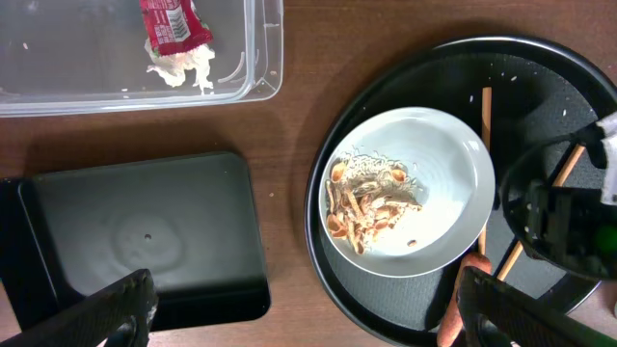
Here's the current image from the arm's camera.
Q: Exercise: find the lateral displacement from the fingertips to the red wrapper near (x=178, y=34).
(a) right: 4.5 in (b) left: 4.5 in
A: (b) left: 4.5 in
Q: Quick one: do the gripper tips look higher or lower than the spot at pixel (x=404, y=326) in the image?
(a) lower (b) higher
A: (b) higher
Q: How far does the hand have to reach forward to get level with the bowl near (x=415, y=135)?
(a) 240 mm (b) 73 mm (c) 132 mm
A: (a) 240 mm
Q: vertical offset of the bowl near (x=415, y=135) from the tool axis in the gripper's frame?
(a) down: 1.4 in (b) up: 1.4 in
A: (a) down: 1.4 in
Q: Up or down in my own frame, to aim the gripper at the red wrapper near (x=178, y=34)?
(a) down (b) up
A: (b) up
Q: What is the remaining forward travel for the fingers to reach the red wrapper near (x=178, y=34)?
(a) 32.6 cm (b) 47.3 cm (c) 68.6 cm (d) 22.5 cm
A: (d) 22.5 cm
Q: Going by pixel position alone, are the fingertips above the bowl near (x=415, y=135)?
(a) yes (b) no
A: (b) no
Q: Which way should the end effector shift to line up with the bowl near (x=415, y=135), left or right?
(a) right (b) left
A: (a) right
